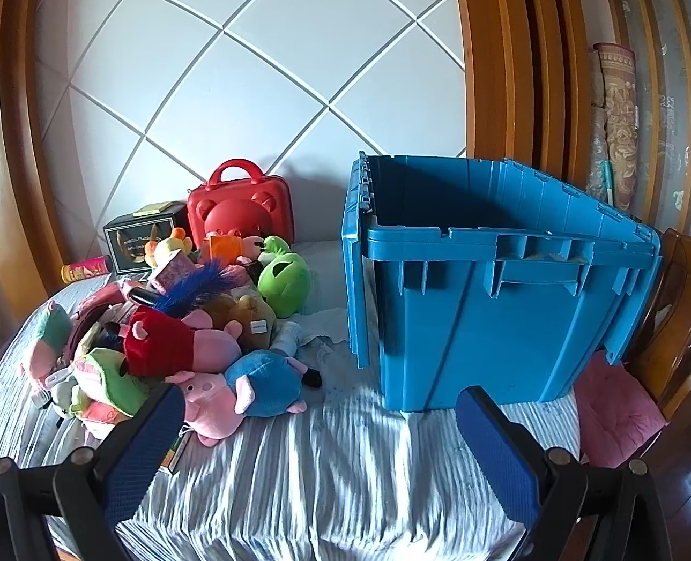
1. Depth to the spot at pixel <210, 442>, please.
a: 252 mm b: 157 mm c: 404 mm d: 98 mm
c
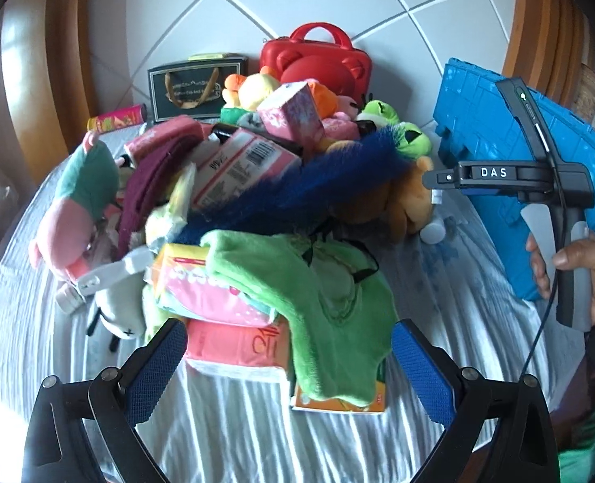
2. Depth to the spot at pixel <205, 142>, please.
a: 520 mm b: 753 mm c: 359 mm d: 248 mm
d
